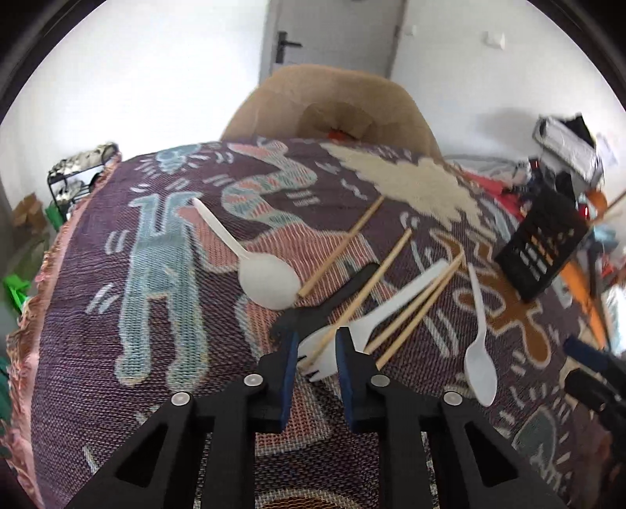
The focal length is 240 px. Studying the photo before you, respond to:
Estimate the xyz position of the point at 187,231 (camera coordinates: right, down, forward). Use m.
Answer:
(-0.117, -0.037, 0.196)

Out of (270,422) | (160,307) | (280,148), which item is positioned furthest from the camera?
(280,148)

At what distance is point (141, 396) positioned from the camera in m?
0.102

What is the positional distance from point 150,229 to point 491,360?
0.329 meters

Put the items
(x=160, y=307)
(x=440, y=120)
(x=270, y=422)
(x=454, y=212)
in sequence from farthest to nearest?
(x=440, y=120)
(x=454, y=212)
(x=160, y=307)
(x=270, y=422)

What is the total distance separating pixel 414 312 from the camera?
0.172 metres

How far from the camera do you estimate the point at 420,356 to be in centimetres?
14.9

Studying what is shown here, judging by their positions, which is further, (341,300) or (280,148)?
(280,148)

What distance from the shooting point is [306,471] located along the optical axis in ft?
0.308

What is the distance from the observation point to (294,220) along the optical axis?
0.734 feet

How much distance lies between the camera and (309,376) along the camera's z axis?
131mm

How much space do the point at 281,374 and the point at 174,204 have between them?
0.740ft

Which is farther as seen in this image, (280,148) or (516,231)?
(280,148)

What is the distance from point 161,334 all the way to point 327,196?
21.6 centimetres

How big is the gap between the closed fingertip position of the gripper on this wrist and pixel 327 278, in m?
0.061

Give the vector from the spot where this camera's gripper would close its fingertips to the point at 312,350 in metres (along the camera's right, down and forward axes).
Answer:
(-0.001, 0.011, 0.007)

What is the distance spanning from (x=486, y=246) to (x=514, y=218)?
0.643ft

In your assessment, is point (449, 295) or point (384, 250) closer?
point (449, 295)

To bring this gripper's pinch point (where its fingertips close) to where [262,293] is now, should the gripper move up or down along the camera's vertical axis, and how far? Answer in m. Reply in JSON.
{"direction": "up", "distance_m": 0.021}

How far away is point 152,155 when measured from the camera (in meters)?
0.311

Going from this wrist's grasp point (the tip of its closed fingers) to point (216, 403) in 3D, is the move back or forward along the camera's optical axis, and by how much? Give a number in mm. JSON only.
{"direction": "back", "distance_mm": 62}

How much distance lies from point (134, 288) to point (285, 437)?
15.2cm

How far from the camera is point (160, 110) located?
40.72 inches

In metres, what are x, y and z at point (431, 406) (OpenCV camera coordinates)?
(0.039, 0.045, 0.065)

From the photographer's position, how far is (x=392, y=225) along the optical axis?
0.245 meters

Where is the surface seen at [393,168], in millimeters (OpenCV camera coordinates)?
(131, -172, 360)

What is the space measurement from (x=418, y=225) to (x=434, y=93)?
125.8cm
